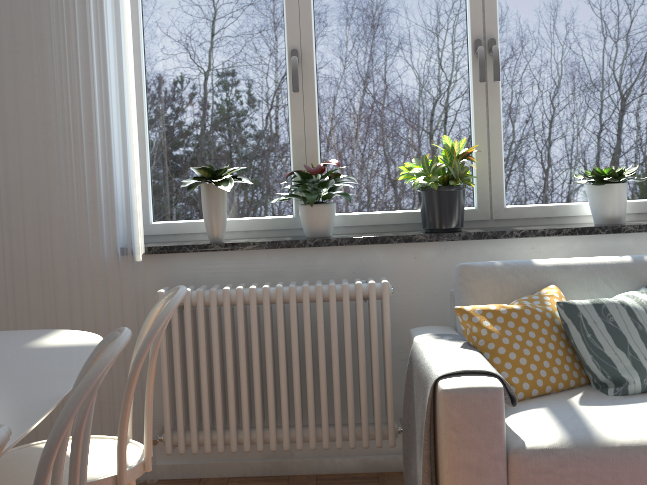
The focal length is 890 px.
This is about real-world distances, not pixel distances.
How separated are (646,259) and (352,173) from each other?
1208 mm

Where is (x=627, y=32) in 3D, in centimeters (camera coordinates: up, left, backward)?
(87, -125, -369)

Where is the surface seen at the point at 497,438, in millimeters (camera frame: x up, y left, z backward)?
(-521, -462, -2397)

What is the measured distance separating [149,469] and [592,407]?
1313mm

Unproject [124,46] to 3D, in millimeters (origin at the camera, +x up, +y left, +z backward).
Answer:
(753, 765, -3358)

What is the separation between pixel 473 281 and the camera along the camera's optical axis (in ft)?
10.4

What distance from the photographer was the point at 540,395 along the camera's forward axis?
2.80 meters

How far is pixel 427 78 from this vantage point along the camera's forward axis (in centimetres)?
371

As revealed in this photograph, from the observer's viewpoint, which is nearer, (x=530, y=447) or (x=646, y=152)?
(x=530, y=447)

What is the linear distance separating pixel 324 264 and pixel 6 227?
1.26 metres

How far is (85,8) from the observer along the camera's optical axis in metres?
3.35

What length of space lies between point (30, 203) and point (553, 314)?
1991 mm

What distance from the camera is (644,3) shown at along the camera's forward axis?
3.68 m

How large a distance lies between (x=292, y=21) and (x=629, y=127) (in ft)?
4.81

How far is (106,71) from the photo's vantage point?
3396 mm

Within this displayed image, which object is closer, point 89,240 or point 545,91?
point 89,240

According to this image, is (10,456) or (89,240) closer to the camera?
(10,456)

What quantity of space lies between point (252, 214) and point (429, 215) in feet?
2.48

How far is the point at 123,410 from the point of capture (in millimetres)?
1983

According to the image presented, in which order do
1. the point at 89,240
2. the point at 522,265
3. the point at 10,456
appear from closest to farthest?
the point at 10,456
the point at 522,265
the point at 89,240

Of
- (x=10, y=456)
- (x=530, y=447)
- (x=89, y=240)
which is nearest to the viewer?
(x=10, y=456)

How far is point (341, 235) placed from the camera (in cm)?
361

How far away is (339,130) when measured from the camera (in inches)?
147
